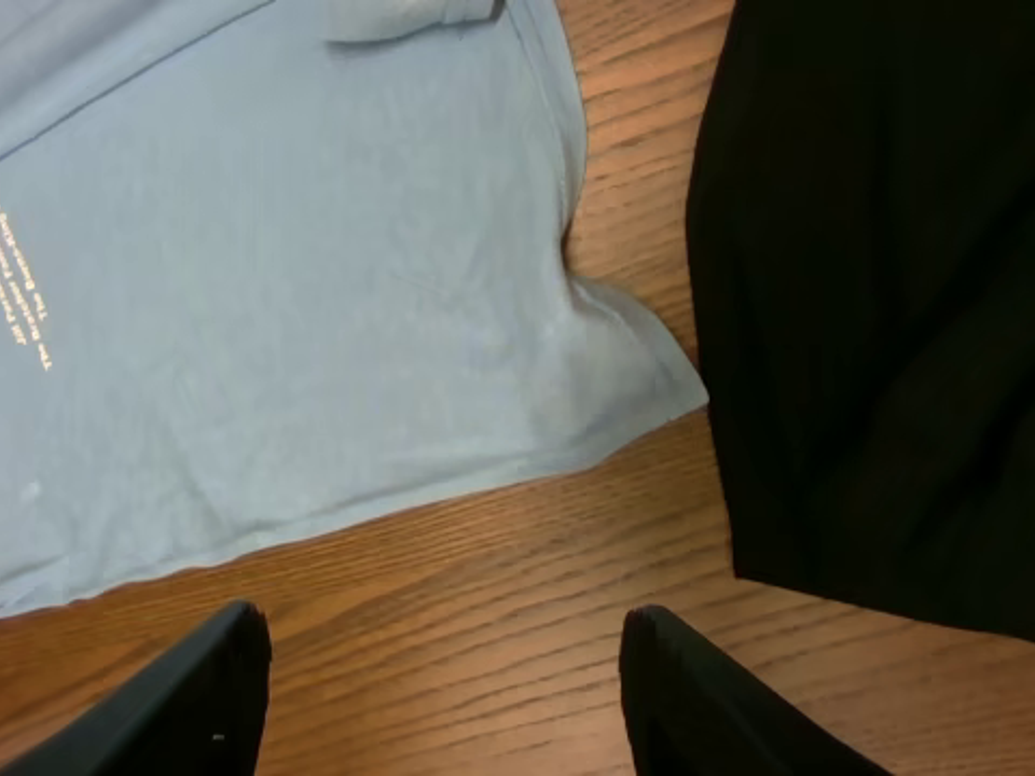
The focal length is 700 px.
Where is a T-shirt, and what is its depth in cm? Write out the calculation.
Location: (225, 335)
Edges: (77, 114), (270, 545)
Apparent size = √((270 − 77)² + (545 − 114)²) = 472 px
Physical size ≈ 20.0 cm
Distance = focal length × physical size / apparent size = 700 × 20.0 / 472 = 29.7 cm
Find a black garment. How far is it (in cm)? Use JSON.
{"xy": [915, 195], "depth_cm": 21.8}
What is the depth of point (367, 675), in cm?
30.6
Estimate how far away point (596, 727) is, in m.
0.286
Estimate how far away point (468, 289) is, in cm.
26.7
